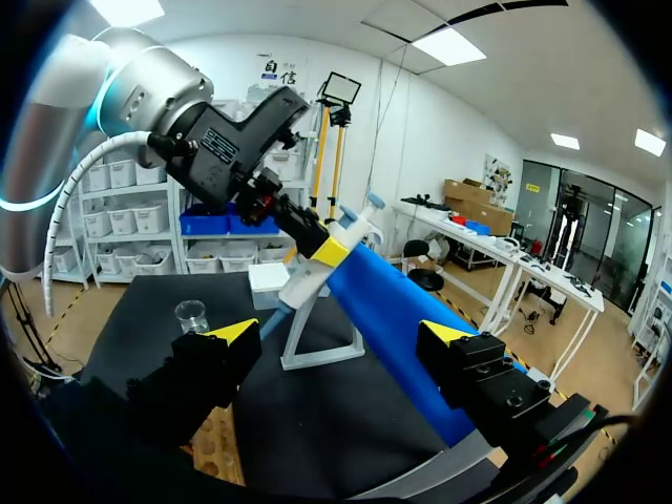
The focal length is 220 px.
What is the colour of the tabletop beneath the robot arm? Black or dark grey.
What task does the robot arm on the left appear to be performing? It appears to be handling a white and blue tool at a stand on the table.
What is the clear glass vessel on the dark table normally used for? It is normally used for holding liquids.
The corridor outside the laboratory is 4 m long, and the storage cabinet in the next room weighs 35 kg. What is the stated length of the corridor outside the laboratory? 4 m.
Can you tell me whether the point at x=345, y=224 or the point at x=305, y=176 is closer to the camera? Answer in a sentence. The point at x=345, y=224 sits closer.
